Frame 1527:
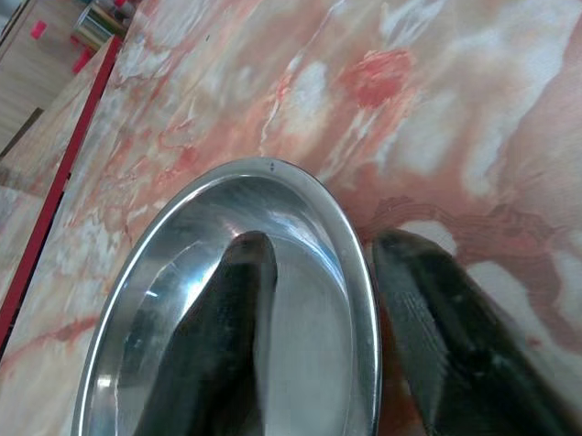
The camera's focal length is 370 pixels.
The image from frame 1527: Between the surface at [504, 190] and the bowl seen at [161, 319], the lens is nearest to the surface at [504, 190].
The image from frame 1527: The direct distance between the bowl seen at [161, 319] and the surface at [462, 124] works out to 7 inches.
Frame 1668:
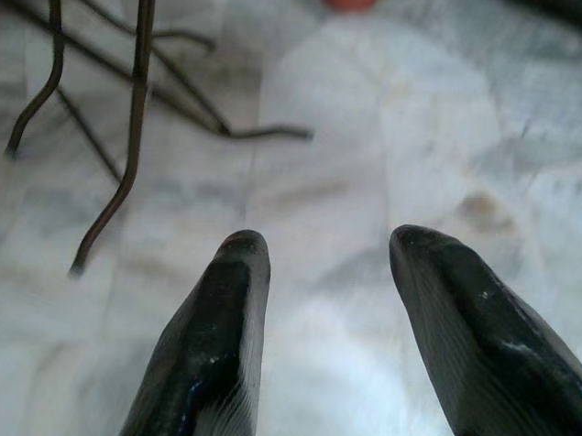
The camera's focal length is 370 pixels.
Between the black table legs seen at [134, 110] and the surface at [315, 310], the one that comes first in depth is the black table legs seen at [134, 110].
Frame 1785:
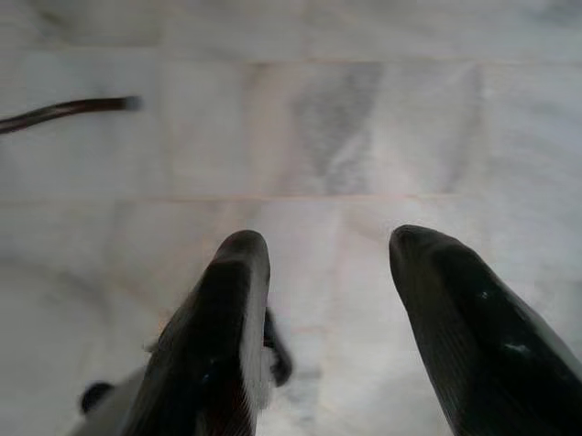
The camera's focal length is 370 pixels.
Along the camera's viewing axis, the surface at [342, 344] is 25 inches out.
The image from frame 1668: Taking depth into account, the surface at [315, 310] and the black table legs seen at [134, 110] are 20 inches apart.
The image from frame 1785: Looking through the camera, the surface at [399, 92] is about 28 inches away.
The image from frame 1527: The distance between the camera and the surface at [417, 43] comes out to 8 inches.
